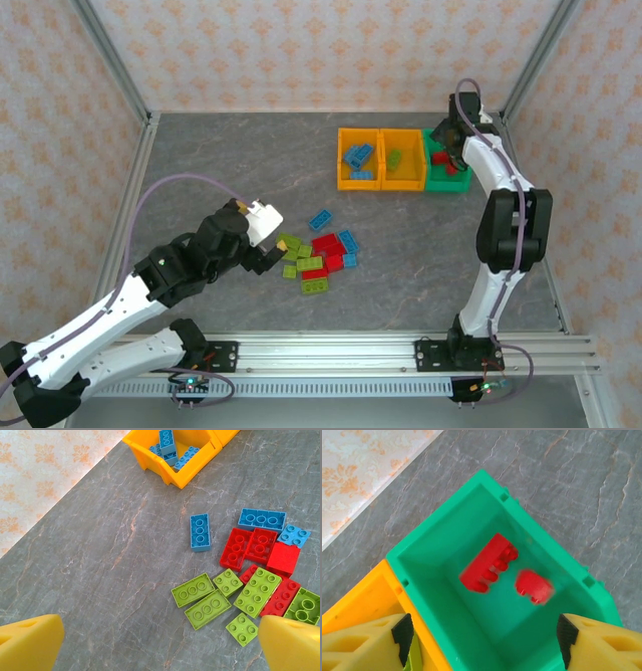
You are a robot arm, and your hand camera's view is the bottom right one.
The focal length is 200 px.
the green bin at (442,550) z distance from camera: 21.7 centimetres
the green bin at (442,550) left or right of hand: left
